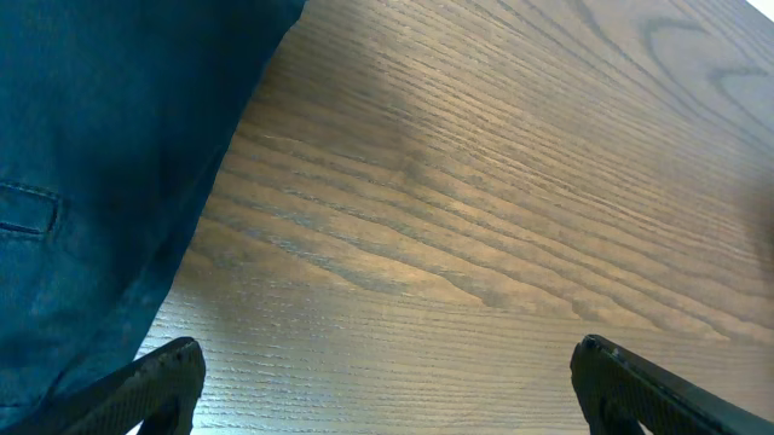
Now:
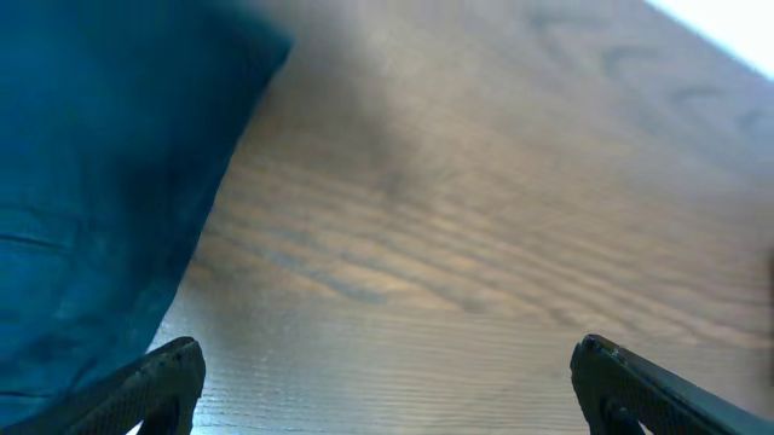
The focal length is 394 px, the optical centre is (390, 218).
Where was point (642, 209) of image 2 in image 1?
[672, 197]
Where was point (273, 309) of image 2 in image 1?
[280, 301]
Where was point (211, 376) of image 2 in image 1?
[212, 374]
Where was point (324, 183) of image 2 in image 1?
[337, 162]
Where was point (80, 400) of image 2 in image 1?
on the gripper
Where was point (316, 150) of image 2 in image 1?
[328, 125]
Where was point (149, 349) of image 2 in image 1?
[144, 344]
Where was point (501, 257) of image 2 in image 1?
[525, 247]
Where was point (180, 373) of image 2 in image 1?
on the gripper
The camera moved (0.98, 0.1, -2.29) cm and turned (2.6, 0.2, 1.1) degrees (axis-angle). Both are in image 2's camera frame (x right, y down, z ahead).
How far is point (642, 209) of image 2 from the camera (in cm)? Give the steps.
Same point in image 1: (672, 197)
Lens distortion: small
With the camera's turn undone = (672, 197) rotated by (-2.6, -0.2, -1.1) degrees = (669, 210)
Parallax in x = 669 - 642 = 27 px
Pixels from centre = 669 - 390 = 279 px
Depth = (focal length · move right - pixels from centre · move ahead) / parallax = (394 · 0.98 - 279 · (-2.29)) / 27 = (386.12 - (-638.91)) / 27 = 1025.03 / 27 = 38.0 cm
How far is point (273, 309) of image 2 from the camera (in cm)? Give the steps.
Same point in image 1: (280, 301)
Lens distortion: small
With the camera's turn undone = (280, 301) rotated by (-2.6, -0.2, -1.1) degrees = (279, 322)
Parallax in y = 322 - 309 = 13 px
Pixels from centre = 322 - 218 = 104 px
Depth = (focal length · move down - pixels from centre · move ahead) / parallax = (394 · 0.1 - 104 · (-2.29)) / 13 = (39.4 - (-238.16)) / 13 = 277.56 / 13 = 21.4 cm
